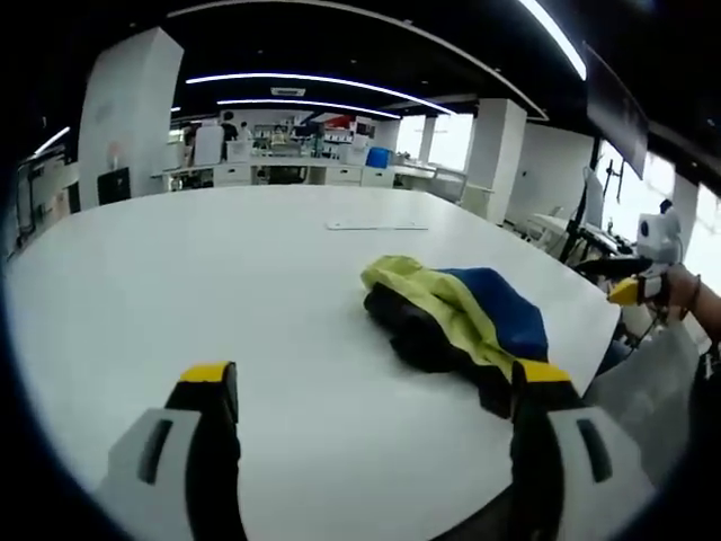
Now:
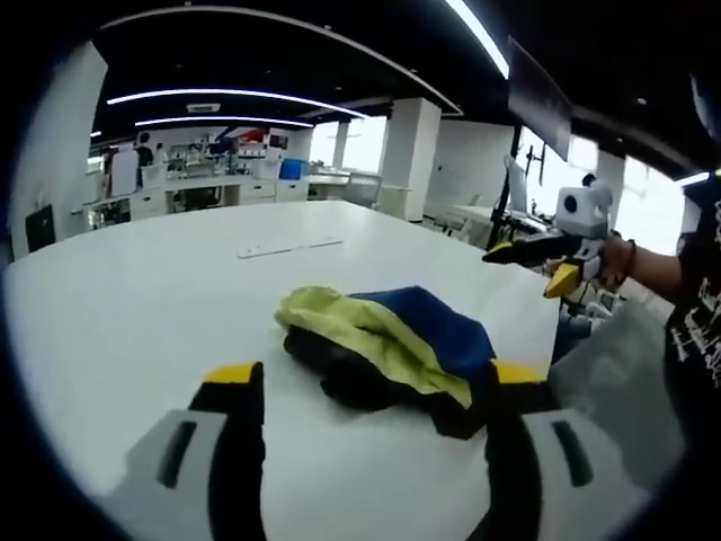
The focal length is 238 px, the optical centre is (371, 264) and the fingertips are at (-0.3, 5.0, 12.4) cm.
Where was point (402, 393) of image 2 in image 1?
[459, 361]
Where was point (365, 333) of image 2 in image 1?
[439, 301]
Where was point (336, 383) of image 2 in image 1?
[404, 342]
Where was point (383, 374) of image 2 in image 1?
[448, 339]
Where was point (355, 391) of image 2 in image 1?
[419, 352]
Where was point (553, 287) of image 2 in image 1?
[615, 294]
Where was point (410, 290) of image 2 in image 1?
[483, 270]
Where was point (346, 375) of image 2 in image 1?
[414, 336]
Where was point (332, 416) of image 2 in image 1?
[394, 372]
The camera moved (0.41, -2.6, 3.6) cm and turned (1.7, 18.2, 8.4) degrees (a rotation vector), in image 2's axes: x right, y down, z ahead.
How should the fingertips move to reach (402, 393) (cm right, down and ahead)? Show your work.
Match in image 1: (459, 361)
Lens distortion: too large to triangulate
Estimated depth ≈ 20.7 cm
Right of the camera ≈ 3.1 cm
Down from the camera ≈ 12.6 cm
From the fingertips = (right, down, depth) - fingertips = (3.1, 12.6, 20.7) - (-0.3, 5.0, 12.4) = (3.4, 7.6, 8.3) cm
Would closing now pinch that exact spot? no
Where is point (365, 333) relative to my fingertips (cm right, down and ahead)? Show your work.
Match in image 1: (439, 301)
Lens distortion: small
Without the rotation = (439, 301) rotated by (-1.7, -18.2, -8.4) degrees = (367, 302)
Shift in y = 302 - 333 = -31 px
Pixels from centre = 302 - 264 = 38 px
Depth = (focal length * move down - pixels from centre * move ahead) / shift = (238 * (-2.6) - 38 * 3.6) / (-31) = (-618.8 - 136.8) / (-31) = -755.6 / (-31) = 24.4 cm
Right of the camera = (x - centre x) * depth / focal length = (365 - 371) * 24.4 / 238 = -0.6 cm
Down from the camera = (y - centre y) * depth / focal length = (333 - 264) * 24.4 / 238 = 7.1 cm
From the fingertips = (right, down, depth) - fingertips = (-0.6, 7.1, 24.4) - (-0.3, 5.0, 12.4) = (-0.3, 2.1, 12.0) cm
Would closing now pinch that exact spot? no
